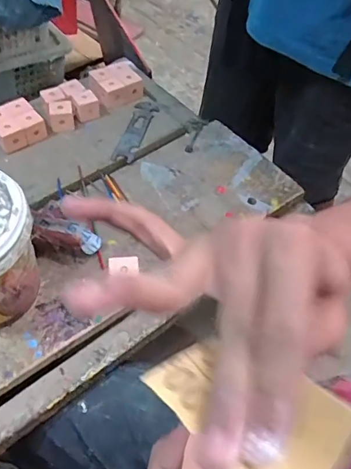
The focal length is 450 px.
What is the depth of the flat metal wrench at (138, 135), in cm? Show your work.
Edge pixels: (150, 100), (118, 160)
True size across the view ≈ 9.8 cm
Size in the image = sqrt((150 - 118)^2 + (160 - 100)^2) = 68 px
Depth = focal length * true size / size in the image = 450 * 9.8 / 68 = 64.9 cm
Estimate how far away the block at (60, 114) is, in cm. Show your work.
Edge pixels: (60, 100), (60, 132)
True size across the view ≈ 4.5 cm
Size in the image = 132 - 100 = 32 px
Depth = focal length * true size / size in the image = 450 * 4.5 / 32 = 63.3 cm
